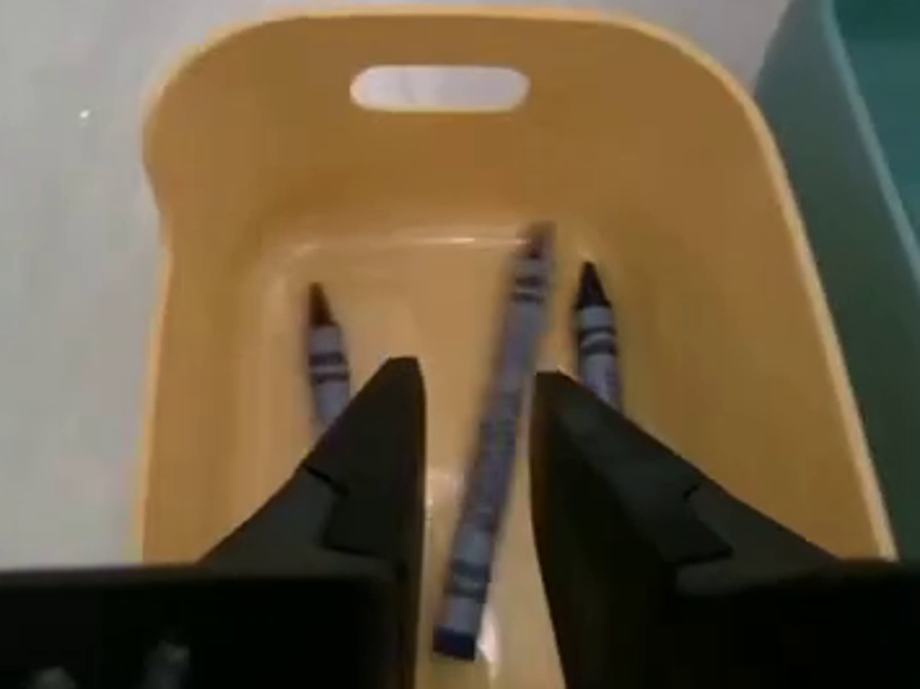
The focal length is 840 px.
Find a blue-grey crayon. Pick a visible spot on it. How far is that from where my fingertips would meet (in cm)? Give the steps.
Where the fingertips would meet: at (479, 407), depth ~ 10.9 cm
Blue-grey crayon: at (493, 454), depth ~ 17.1 cm
Forward = object depth - fingertip depth = 17.1 - 10.9 = 6.2 cm
Right of the fingertips ~ 0.9 cm
Down from the fingertips ~ 2.0 cm
Total distance = sqrt(forward**2 + right**2 + down**2) = sqrt(6.2**2 + 0.9**2 + 2.0**2) = 6.6 cm
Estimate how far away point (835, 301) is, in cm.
17.1
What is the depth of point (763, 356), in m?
0.14
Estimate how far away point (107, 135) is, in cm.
20.6
